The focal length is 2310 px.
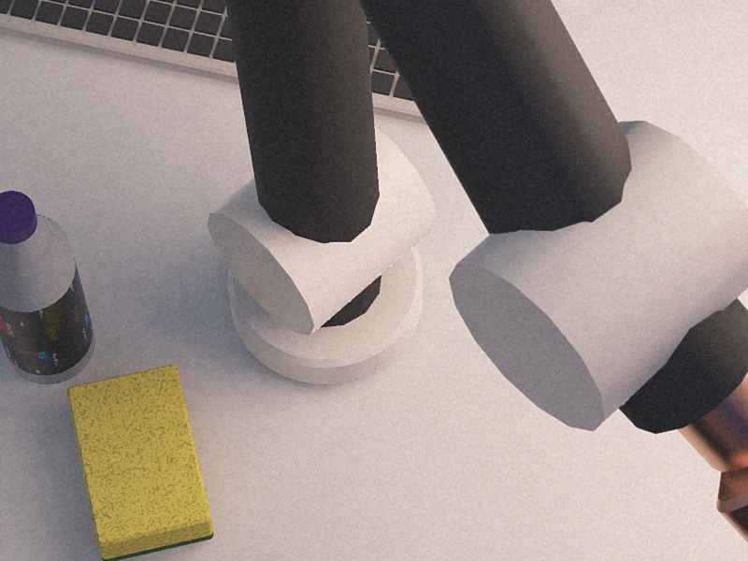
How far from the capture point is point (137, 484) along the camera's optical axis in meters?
1.483

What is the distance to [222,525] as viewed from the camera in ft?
4.943

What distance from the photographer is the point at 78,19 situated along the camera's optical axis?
166.3cm

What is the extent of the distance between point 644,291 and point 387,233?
0.437 metres

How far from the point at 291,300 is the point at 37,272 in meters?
0.158

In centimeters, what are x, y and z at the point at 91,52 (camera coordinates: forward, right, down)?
(166.7, -20.4, -16.5)

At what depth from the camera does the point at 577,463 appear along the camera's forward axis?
152.5cm

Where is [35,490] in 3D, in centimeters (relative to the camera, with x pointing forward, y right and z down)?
(151.8, -22.3, 13.8)

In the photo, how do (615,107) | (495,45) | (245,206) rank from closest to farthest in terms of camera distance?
(495,45)
(245,206)
(615,107)

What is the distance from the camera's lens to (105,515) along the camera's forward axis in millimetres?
1473

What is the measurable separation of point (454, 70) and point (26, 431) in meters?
0.609

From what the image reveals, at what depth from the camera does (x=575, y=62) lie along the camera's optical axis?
1044mm

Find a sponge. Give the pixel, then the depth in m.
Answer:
[139, 463], 1.489 m

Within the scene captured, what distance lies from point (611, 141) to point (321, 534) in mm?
532

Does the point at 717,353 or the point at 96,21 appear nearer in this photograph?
the point at 717,353

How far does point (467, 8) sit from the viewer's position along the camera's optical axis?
1.018 metres

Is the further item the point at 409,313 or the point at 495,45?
the point at 409,313

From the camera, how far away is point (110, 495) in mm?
1479
